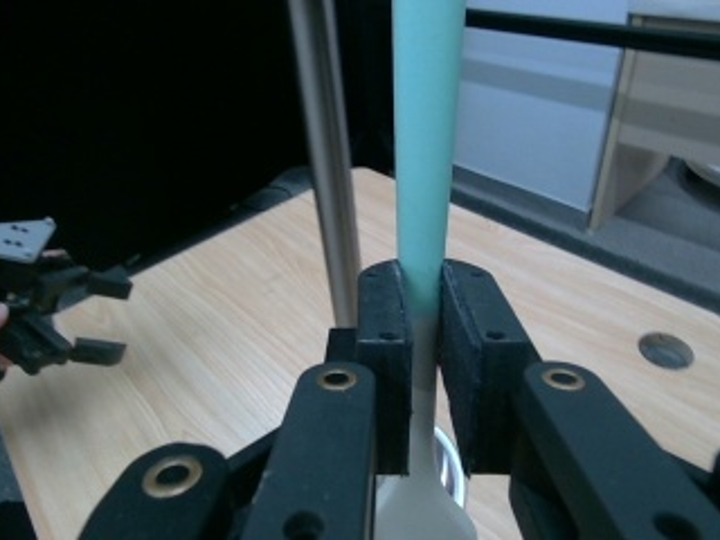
The spot at pixel (419, 257) — depth? Measure in centimeters. Digits only.
9.7

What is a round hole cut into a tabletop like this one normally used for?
It is normally used for passing cables through the tabletop.

What's the difference between how far the spot at pixel (565, 129) is and how far the spot at pixel (601, 334) is from the camera? Measure in centimeters. Digits only.
99.7

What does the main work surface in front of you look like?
It is a light wood-grain tabletop with a round hole in it.

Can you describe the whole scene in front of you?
Your black gripper jaws are closed around a utensil with a teal handle, above a light wood-grain table. A metal pole stands behind it, and another black gripper is visible on the left. The background has a dark area on the left and pale furniture panels on the right.

I want to know how far the steel stand pole @ (325, 158) is from the camera. Measure in centimeters. Digits only.
20.8

